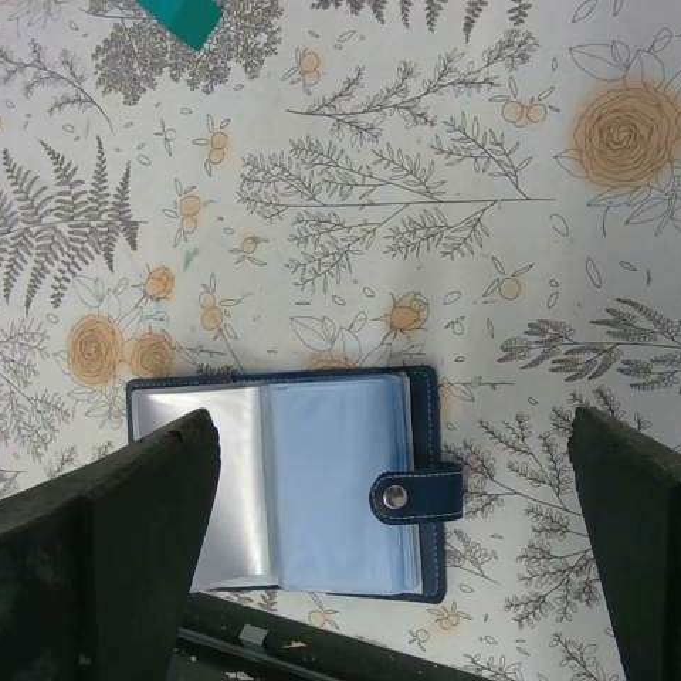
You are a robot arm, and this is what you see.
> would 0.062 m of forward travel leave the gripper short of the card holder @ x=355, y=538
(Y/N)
N.
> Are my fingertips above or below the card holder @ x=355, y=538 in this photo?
Above.
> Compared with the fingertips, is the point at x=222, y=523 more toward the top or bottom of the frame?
Bottom.
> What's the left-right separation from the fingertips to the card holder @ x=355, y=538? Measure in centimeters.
Left by 1.8 cm.
